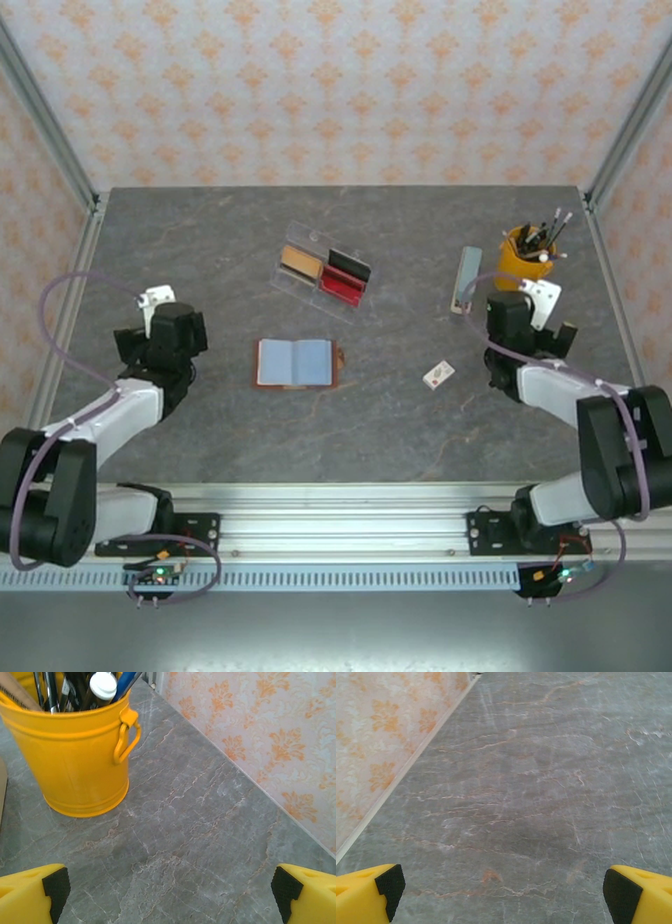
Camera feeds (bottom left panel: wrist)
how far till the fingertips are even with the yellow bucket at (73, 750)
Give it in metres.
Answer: 0.073 metres
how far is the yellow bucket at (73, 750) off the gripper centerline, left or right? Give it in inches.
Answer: 2.6 inches to the left
